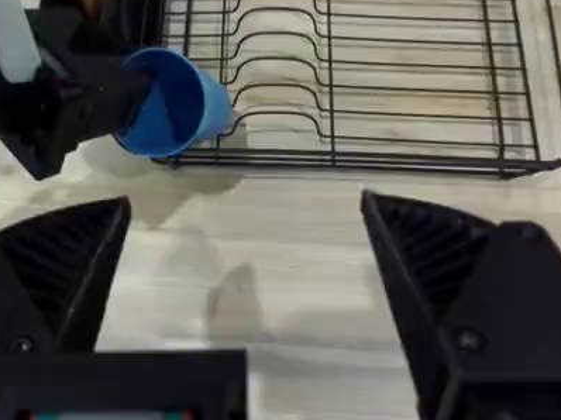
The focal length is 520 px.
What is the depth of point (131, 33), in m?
0.47
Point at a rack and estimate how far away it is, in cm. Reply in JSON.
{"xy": [378, 44], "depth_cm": 53.1}
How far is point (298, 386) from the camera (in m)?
0.43
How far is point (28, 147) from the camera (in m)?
0.28
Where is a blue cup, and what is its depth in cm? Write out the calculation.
Position in the image: (183, 116)
Edge pixels: (170, 155), (182, 55)
Apparent span = √((182 − 170)² + (155 − 55)²) = 101 px
Actual span ≈ 7.3 cm
Distance from the camera = focal length × actual span ÷ apparent span = 520 × 7.3 ÷ 101 = 37.6 cm
